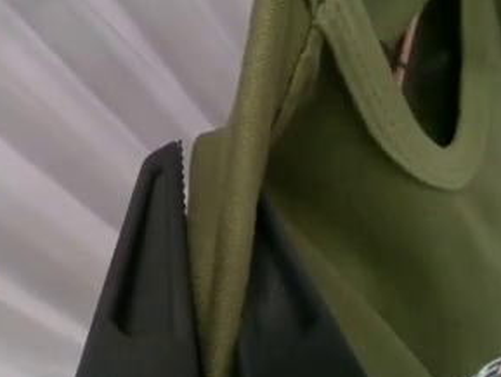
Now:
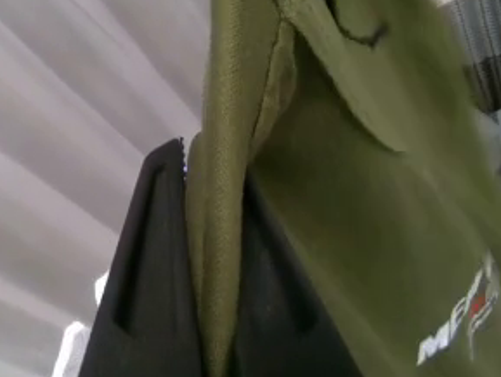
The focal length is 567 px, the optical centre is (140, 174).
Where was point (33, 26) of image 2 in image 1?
[70, 46]
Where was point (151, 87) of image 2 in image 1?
[181, 108]
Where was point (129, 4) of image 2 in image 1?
[162, 27]
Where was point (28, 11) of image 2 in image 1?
[65, 31]
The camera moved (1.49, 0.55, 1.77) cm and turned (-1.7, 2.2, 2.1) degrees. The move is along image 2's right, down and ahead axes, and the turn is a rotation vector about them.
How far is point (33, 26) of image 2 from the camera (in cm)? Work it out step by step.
Match in image 1: (70, 46)
Lens distortion: small
With the camera's turn undone = (70, 46) rotated by (1.7, -2.2, -2.1) degrees = (42, 31)
Shift in x = 42 - 33 = 9 px, too small to triangulate
Depth by eye ≈ 116.3 cm
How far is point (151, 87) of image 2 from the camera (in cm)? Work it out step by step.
Match in image 1: (181, 108)
Lens distortion: small
With the camera's turn undone = (181, 108) rotated by (1.7, -2.2, -2.1) degrees = (157, 90)
Shift in x = 157 - 151 = 6 px, too small to triangulate
Depth by eye ≈ 140.2 cm
